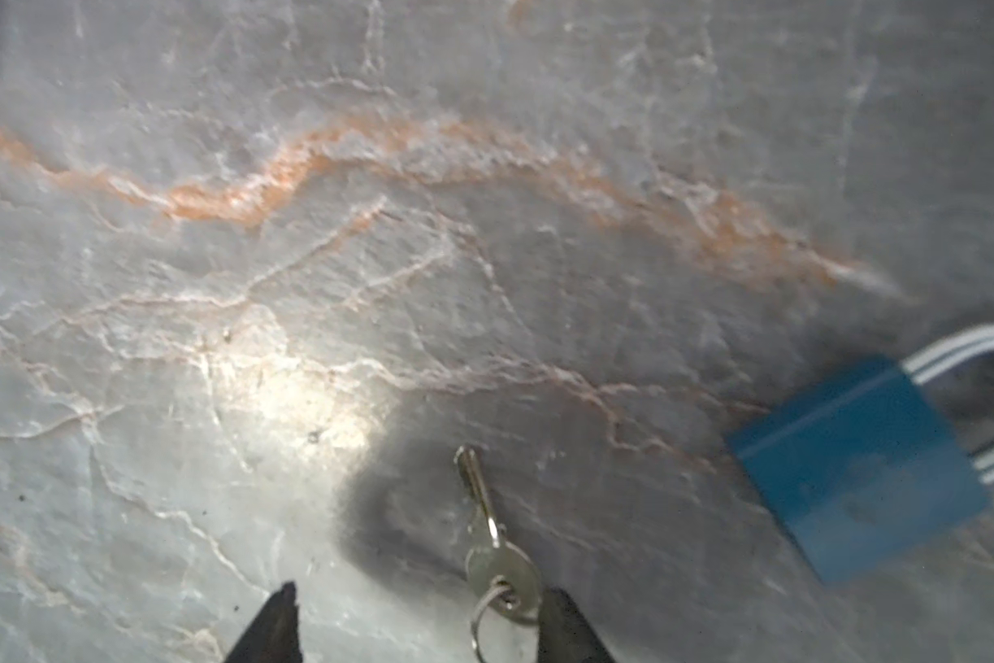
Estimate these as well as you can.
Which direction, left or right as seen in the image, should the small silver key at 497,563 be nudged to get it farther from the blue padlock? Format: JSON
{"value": "left"}
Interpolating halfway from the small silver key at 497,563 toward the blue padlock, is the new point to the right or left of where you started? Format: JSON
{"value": "right"}
